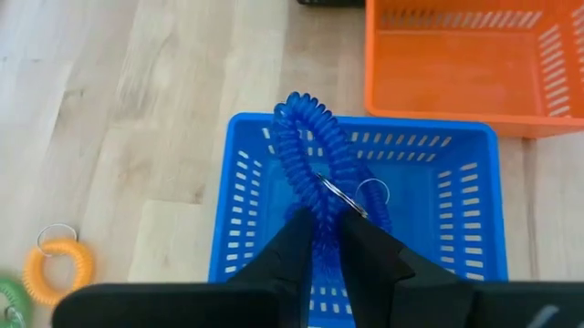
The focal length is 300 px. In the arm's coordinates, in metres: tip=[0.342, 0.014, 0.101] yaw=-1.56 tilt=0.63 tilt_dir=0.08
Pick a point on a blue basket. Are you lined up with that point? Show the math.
Blue basket: at (432, 158)
Going straight down, the gripper lands at: (321, 218)
Offset right in the picture ≈ 0.082 m
Offset up in the picture ≈ 0.051 m
Picture right, in the arm's axes = (cos(yaw), sin(yaw)) = (cos(-1.56), sin(-1.56)) = (0.011, -1.000)
Picture up, in the arm's axes = (-sin(yaw), cos(yaw)) = (1.000, 0.011)
Move = offset right × picture right + offset up × picture up = 0.082 × (0.011, -1.000) + 0.051 × (1.000, 0.011) = (0.052, -0.081) m
Target = tip + move = (0.342, 0.014) + (0.052, -0.081) = (0.394, -0.067) m
Length of the move = √(0.052² + (-0.081)²) = 0.096 m
Lined up (within 0.02 m)? 0.096 ≥ 0.02, so no
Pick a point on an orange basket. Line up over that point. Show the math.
Orange basket: at (473, 59)
Going straight down, the gripper lands at: (321, 218)
Offset right in the picture ≈ 0.129 m
Offset up in the picture ≈ 0.138 m
Picture right, in the arm's axes = (cos(yaw), sin(yaw)) = (cos(-1.56), sin(-1.56)) = (0.011, -1.000)
Picture up, in the arm's axes = (-sin(yaw), cos(yaw)) = (1.000, 0.011)
Move = offset right × picture right + offset up × picture up = 0.129 × (0.011, -1.000) + 0.138 × (1.000, 0.011) = (0.139, -0.127) m
Target = tip + move = (0.342, 0.014) + (0.139, -0.127) = (0.481, -0.113) m
Length of the move = √(0.139² + (-0.127)²) = 0.188 m
Lined up already (within 0.02 m)? 0.188 ≥ 0.02, so no
